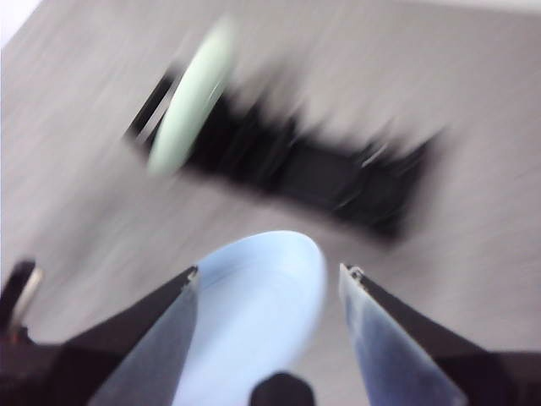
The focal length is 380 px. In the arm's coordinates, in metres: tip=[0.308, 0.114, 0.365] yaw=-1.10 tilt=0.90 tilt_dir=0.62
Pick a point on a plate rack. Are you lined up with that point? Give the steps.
Plate rack: at (337, 173)
Spot straight below the gripper: (328, 374)
Offset right in the image: about 0.028 m
Offset up in the image: about 0.248 m
Image right, in the arm's axes = (cos(yaw), sin(yaw)) = (cos(-1.10), sin(-1.10)) = (0.454, -0.891)
Image up, in the arm's axes = (-sin(yaw), cos(yaw)) = (0.891, 0.454)
Move = offset right * image right + offset up * image up = 0.028 * (0.454, -0.891) + 0.248 * (0.891, 0.454) = (0.234, 0.088) m
New position = tip + move = (0.308, 0.114) + (0.234, 0.088) = (0.542, 0.202) m
Distance to move = sqrt(0.234^2 + 0.088^2) = 0.250 m
Lined up (within 0.02 m)? 0.250 >= 0.02, so no
